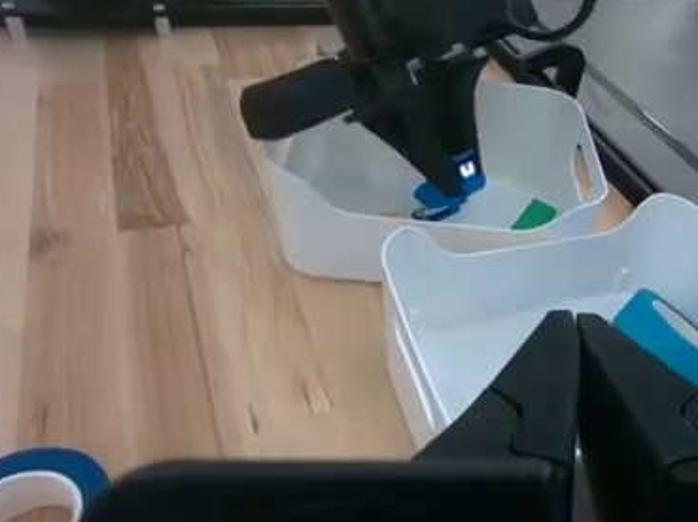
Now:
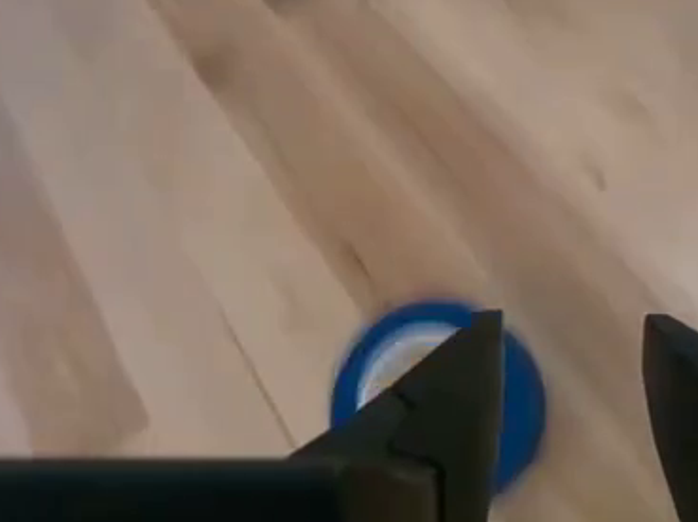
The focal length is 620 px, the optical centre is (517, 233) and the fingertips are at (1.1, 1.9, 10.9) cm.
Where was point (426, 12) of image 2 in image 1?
[220, 285]
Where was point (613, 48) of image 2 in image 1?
[318, 353]
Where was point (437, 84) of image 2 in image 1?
[194, 326]
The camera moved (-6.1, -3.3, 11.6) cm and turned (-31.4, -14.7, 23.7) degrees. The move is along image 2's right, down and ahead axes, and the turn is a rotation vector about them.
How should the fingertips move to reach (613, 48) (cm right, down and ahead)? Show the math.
In image 1: (318, 353)
Lens distortion: small
Without the rotation = (318, 353) rotated by (31.4, 14.7, -23.7) degrees = (473, 50)
Parallax in x = 473 − 613 = -140 px
Pixels from centre = 473 − 517 = -44 px
Depth = (focal length × move right − pixels from centre × move ahead) / parallax = (620 × (-6.1) − (-44) × 11.6) / (-140) = (-3782 − (-510.4)) / (-140) = -3271.6 / (-140) = 23.4 cm
Right of the camera = (x − centre x) × depth / focal length = (613 − 517) × 23.4 / 620 = 3.6 cm
Down from the camera = (y − centre y) × depth / focal length = (48 − 233) × 23.4 / 620 = -7.0 cm
From the fingertips = (right, down, depth) − fingertips = (3.6, -7.0, 23.4) − (1.1, 1.9, 10.9) = (2.5, -8.9, 12.5) cm
Between the fingers? no
